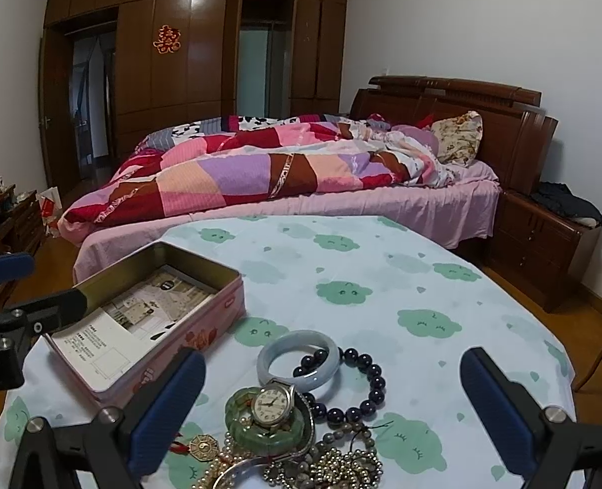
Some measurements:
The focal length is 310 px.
Input: Estimate the real-world distance between the round table at (390, 272) and the open pink tin box at (219, 304). [mm] Return JSON.
Output: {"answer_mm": 222}
Input: Estimate the real-world distance between the gold charm at (203, 447) and point (121, 296). [mm] Return JSON.
Output: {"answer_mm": 226}
Input: Estimate the real-world distance between the bed at (289, 171) and the nightstand at (540, 241). [mm] Return JSON.
Output: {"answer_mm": 1203}
Input: Estimate the real-world distance between point (541, 98) and point (468, 453). [mm] Return JSON.
Output: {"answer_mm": 1968}
Input: Estimate the real-world distance between point (189, 175) and point (408, 58). [mm] Return JSON.
Output: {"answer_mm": 2318}
Input: Estimate the real-world distance between point (317, 298) and point (554, 162). [mm] Return JSON.
Output: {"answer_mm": 1786}
